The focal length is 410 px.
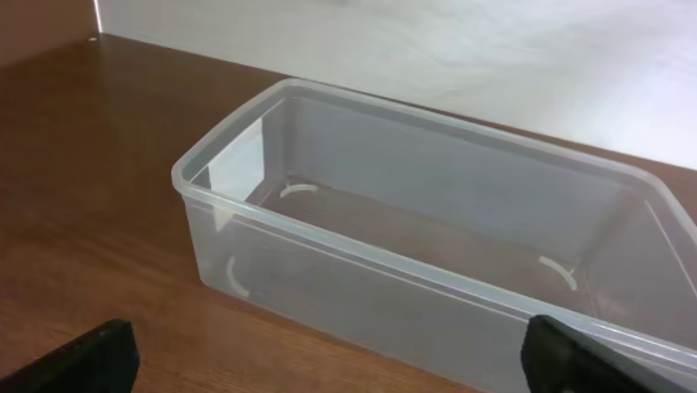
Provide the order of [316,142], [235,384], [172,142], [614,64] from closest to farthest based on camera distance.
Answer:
[235,384]
[316,142]
[172,142]
[614,64]

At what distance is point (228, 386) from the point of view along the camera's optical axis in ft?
0.792

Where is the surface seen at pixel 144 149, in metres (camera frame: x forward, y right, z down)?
(0.425, -0.217, -0.050)

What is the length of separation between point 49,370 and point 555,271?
0.381 m

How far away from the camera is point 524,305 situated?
21.0 cm

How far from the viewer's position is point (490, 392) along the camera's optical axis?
0.264 metres

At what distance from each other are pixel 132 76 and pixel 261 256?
1.486ft

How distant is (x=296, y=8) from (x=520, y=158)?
0.401 meters

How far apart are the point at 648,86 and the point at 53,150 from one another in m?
0.701

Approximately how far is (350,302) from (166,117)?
0.358 m

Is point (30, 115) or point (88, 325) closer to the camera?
point (88, 325)

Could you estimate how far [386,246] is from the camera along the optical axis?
1.184ft

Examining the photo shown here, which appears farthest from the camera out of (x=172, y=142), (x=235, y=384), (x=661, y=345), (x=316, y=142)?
(x=172, y=142)

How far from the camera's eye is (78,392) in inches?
2.85

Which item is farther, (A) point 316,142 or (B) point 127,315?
(A) point 316,142

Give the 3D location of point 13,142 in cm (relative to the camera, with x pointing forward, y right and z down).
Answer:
(40.2, -34.4, -5.5)

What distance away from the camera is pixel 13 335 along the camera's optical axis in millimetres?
244

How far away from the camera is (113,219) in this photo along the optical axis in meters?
0.337

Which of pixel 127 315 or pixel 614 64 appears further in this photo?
pixel 614 64

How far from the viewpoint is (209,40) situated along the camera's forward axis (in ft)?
2.101

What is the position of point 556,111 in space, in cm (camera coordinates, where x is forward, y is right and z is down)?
(57.4, 28.8, -11.8)

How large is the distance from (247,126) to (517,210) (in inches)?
9.78

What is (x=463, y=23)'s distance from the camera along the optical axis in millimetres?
541
